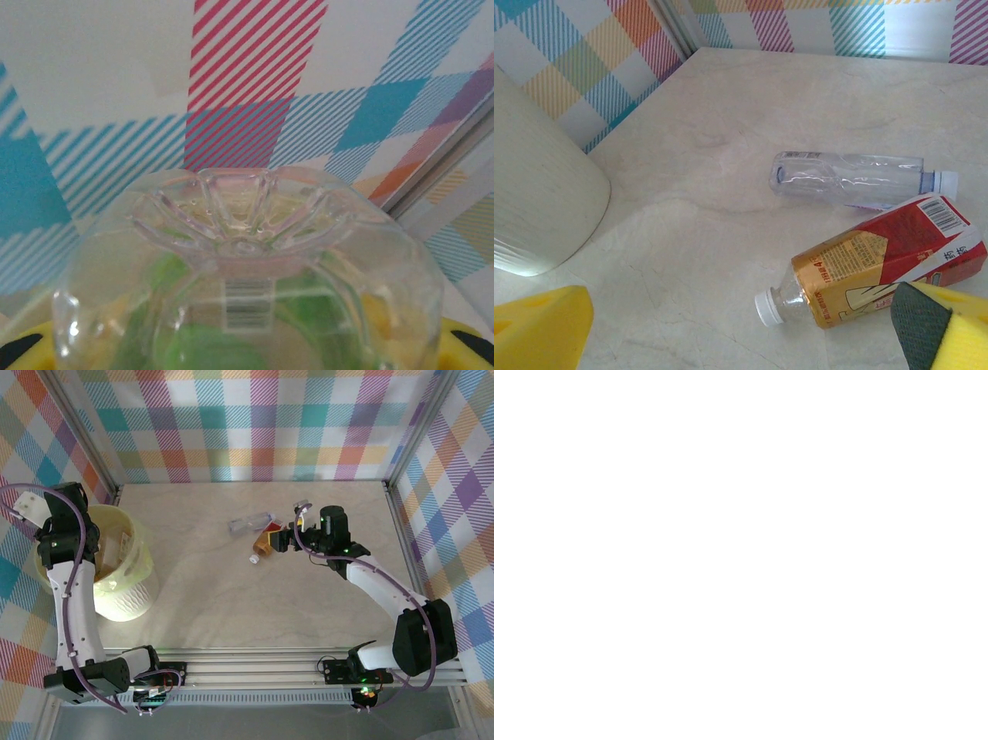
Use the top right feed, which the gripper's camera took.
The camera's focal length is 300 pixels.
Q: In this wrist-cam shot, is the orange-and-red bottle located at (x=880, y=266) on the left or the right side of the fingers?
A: right
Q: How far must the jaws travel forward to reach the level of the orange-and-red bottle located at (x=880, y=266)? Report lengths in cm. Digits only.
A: 11.2
